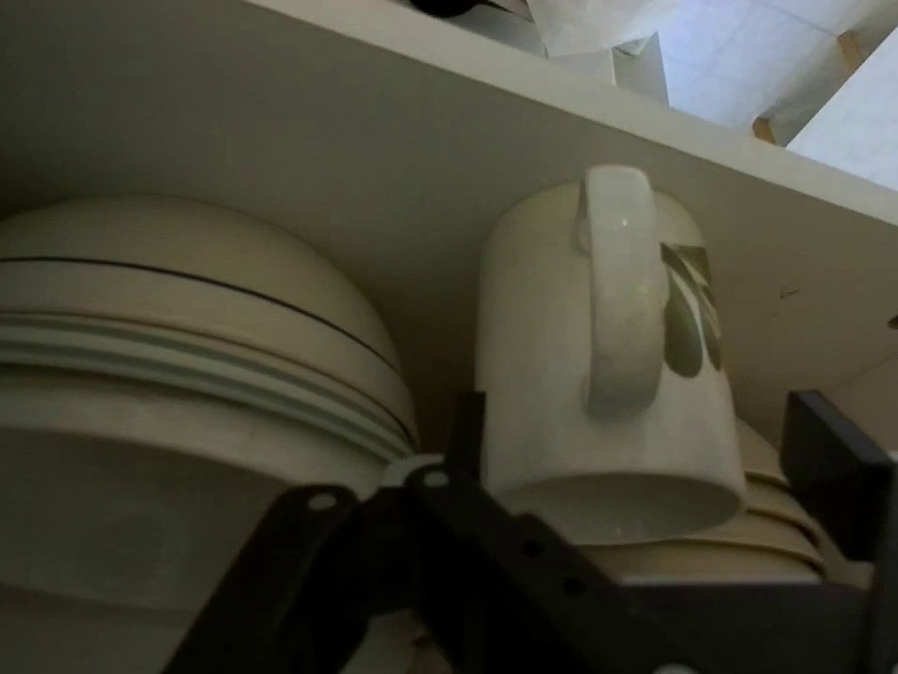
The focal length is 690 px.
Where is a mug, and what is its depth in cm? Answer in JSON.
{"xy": [611, 436], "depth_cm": 17.7}
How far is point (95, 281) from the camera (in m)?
0.176
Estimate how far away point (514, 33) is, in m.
0.667
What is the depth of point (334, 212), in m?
0.228
